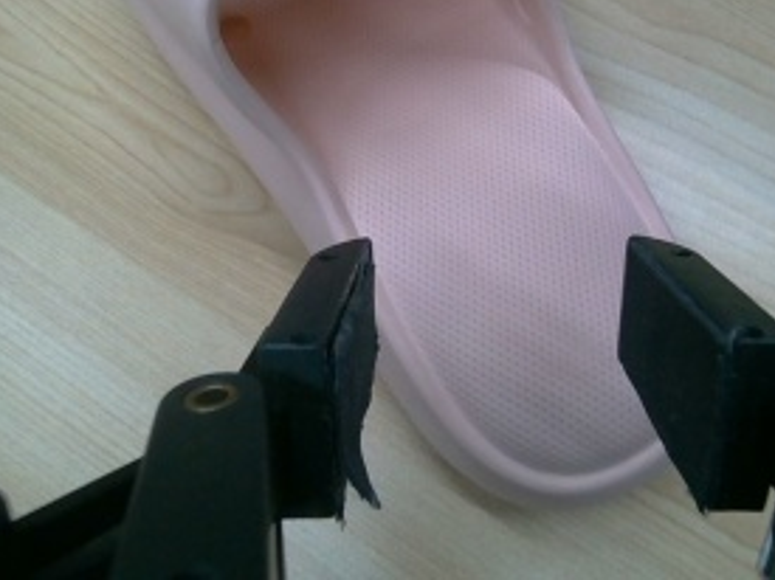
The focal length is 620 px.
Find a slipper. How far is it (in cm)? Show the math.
Position in the image: (353, 23)
Edge pixels: (303, 235), (571, 53)
Span in the image = sqrt((571 - 303)^2 + (235 - 53)^2) = 324 px
Physical span ≈ 8.9 cm
Depth = focal length * physical span / span in the image = 620 * 8.9 / 324 = 17.0 cm
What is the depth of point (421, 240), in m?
0.160
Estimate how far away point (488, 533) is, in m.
0.173
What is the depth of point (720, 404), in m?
0.072
